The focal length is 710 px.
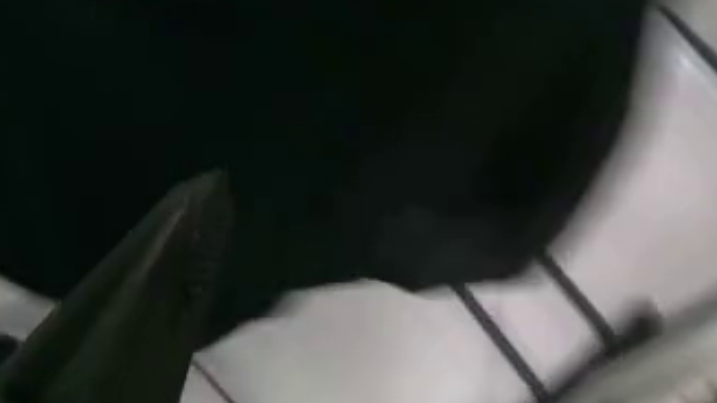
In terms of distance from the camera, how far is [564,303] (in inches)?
45.41

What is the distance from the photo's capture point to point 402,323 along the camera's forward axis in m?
1.075

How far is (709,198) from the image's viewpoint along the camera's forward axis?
4.353 ft

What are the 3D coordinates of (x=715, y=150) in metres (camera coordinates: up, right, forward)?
(0.106, 0.732, 1.379)

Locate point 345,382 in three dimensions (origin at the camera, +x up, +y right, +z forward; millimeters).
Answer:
(-257, -16, 1020)

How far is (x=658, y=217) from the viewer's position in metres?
1.276

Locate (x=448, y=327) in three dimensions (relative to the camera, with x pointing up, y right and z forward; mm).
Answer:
(-194, 141, 1088)

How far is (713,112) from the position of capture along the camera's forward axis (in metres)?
1.416

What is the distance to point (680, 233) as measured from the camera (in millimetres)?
1273

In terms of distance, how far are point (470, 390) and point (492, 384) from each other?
0.126 feet

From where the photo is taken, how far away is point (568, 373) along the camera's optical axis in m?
1.090

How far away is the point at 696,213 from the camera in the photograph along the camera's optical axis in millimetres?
1302

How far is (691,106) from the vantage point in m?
1.410
